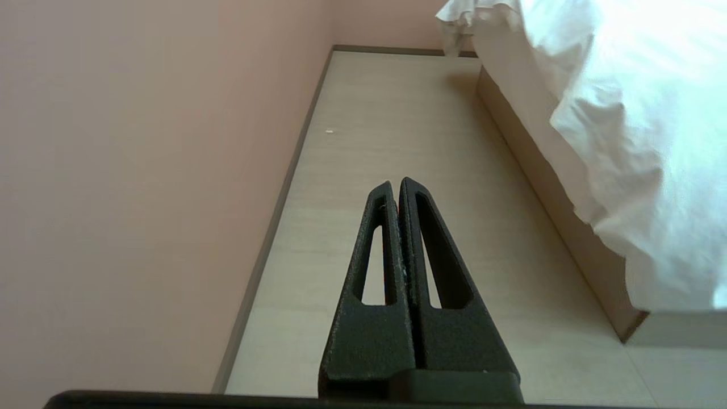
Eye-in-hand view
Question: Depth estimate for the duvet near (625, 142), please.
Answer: 21.2 inches

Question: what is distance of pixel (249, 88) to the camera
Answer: 32.7 inches

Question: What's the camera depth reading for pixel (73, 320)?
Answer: 13.6 inches

